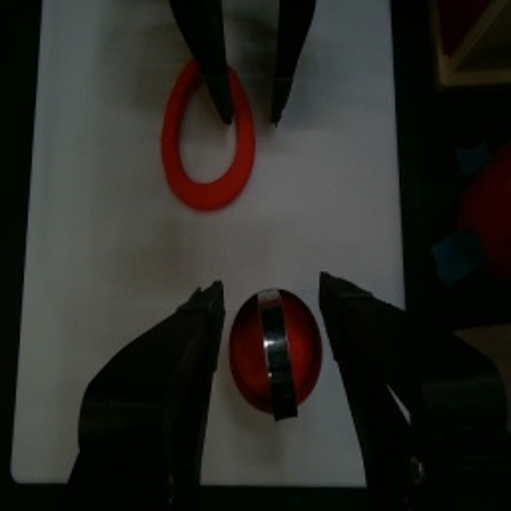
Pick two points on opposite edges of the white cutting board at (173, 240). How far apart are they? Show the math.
Real span ≈ 25.5 cm
Edges: (29, 239), (400, 244)
Span in the image = √((400 − 29)² + (244 − 239)²) = 371 px
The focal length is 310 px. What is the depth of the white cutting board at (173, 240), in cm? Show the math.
Distance from the camera = focal length × real span / span in the image = 310 × 25.5 / 371 = 21.3 cm
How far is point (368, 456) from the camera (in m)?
0.102
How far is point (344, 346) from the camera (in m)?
0.121
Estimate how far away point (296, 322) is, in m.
0.174
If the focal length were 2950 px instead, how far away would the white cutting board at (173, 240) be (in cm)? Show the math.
Distance from the camera = focal length × real span / span in the image = 2950 × 25.5 / 371 = 202.8 cm
